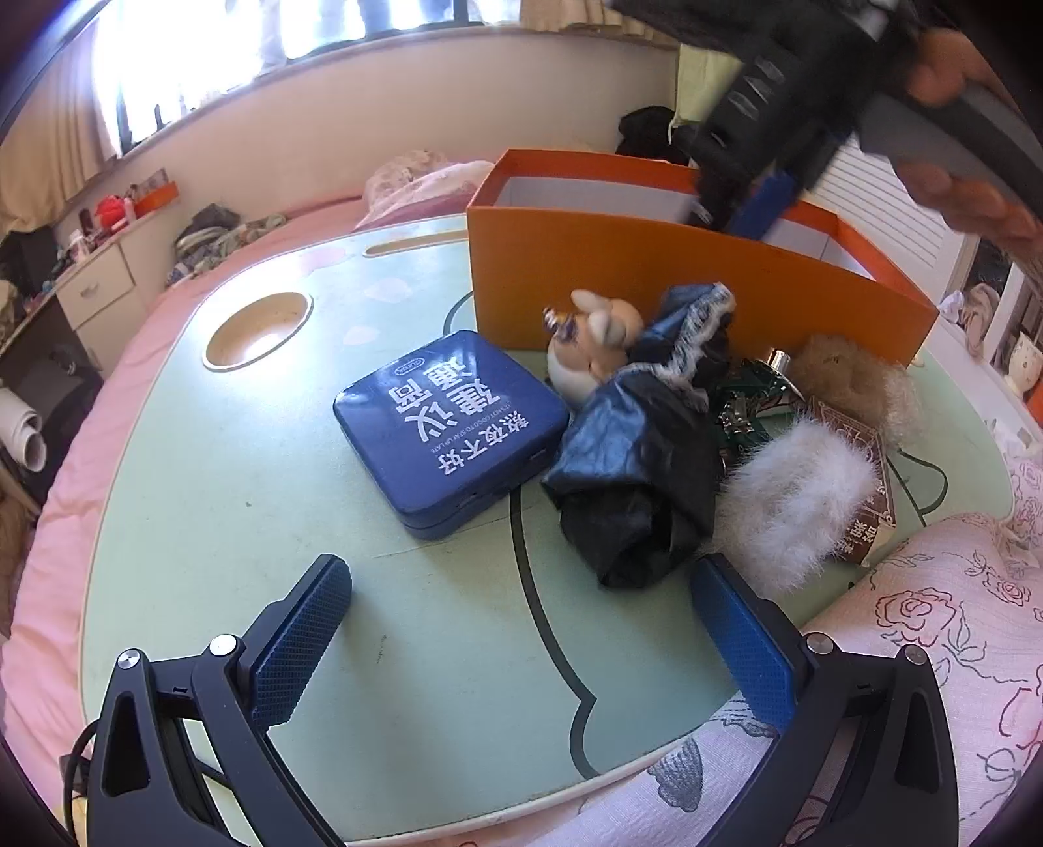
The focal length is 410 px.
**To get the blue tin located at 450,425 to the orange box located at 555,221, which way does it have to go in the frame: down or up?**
up

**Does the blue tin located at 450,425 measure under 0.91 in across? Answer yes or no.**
No

